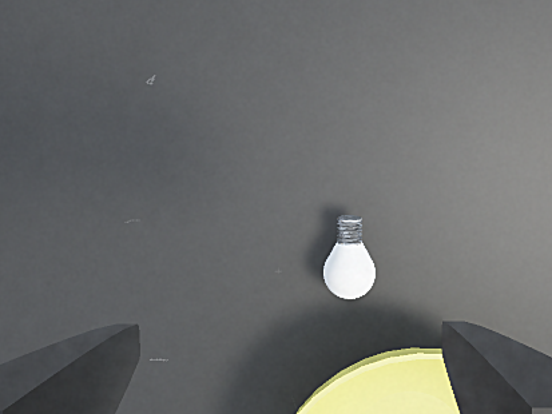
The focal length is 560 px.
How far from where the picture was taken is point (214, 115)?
31.2 centimetres

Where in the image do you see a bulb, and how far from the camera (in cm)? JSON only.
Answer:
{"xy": [349, 261], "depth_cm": 29.8}

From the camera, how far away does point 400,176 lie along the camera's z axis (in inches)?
12.28

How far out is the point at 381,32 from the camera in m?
0.296

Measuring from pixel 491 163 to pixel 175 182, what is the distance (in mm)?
179

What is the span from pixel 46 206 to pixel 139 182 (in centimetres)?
5.6

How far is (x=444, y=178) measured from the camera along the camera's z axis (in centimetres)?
31.0

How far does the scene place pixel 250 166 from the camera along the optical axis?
0.317 m

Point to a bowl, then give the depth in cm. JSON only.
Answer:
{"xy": [381, 410], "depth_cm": 33.8}

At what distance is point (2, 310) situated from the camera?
0.345 meters

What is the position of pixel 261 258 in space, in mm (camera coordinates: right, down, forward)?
(-8, 29, 328)

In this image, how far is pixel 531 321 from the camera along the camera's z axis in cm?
32.4

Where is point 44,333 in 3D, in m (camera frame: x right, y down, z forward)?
(-0.136, 0.074, 0.346)

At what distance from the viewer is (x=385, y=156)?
310mm
